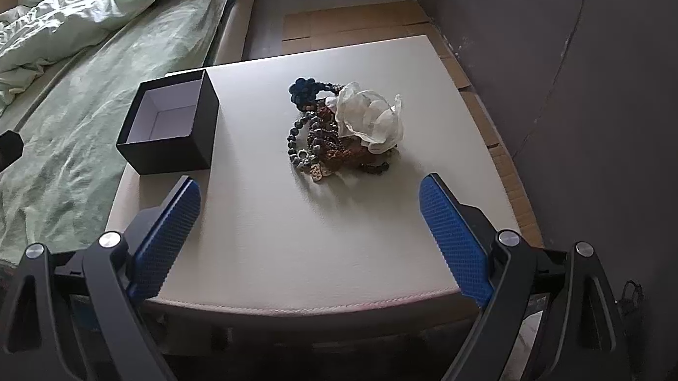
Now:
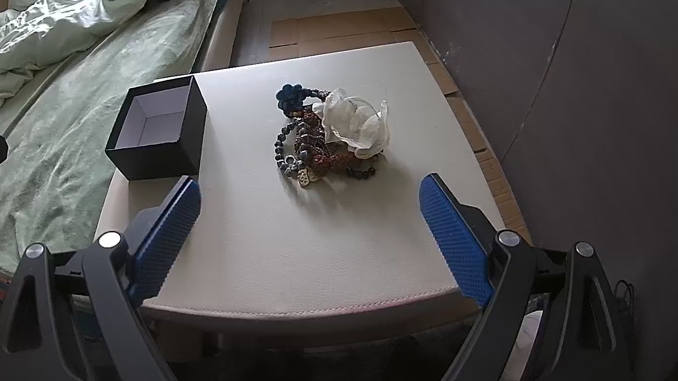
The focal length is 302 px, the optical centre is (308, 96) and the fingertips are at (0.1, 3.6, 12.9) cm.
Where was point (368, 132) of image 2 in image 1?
[381, 127]
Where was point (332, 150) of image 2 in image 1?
[345, 144]
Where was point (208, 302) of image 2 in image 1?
[218, 297]
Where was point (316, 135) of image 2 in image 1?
[330, 129]
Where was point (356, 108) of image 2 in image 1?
[370, 102]
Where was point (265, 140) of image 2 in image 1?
[277, 134]
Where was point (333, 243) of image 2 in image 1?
[346, 238]
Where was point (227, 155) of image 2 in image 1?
[239, 149]
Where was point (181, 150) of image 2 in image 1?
[193, 145]
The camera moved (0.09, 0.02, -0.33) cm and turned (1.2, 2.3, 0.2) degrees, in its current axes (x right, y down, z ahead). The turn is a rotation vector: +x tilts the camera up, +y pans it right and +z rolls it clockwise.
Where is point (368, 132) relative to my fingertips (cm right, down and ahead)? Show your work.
Match in image 1: (381, 127)
Lens distortion: small
Corrected for the turn = (381, 127) rotated by (-1.2, -2.3, -0.2) degrees = (369, 133)
Parallax in x = 369 - 368 = 1 px, too small to triangulate
Depth ≈ 30.4 cm
Right of the camera = (x - centre x) · depth / focal length = (368 - 308) · 30.4 / 302 = 6.0 cm
Down from the camera = (y - centre y) · depth / focal length = (132 - 96) · 30.4 / 302 = 3.6 cm
From the fingertips = (right, down, depth) - fingertips = (6.0, 3.6, 30.4) - (0.1, 3.6, 12.9) = (5.9, 0.0, 17.5) cm
Between the fingers? no
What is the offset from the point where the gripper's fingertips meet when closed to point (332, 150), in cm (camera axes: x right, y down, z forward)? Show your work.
Match in image 1: (345, 144)
Lens distortion: small
Corrected for the turn = (345, 144) rotated by (-1.2, -2.3, -0.2) degrees = (333, 150)
Parallax in x = 333 - 332 = 1 px, too small to triangulate
Depth ≈ 31.1 cm
Right of the camera = (x - centre x) · depth / focal length = (332 - 308) · 31.1 / 302 = 2.5 cm
Down from the camera = (y - centre y) · depth / focal length = (150 - 96) · 31.1 / 302 = 5.6 cm
From the fingertips = (right, down, depth) - fingertips = (2.5, 5.6, 31.1) - (0.1, 3.6, 12.9) = (2.4, 2.0, 18.2) cm
Between the fingers? no
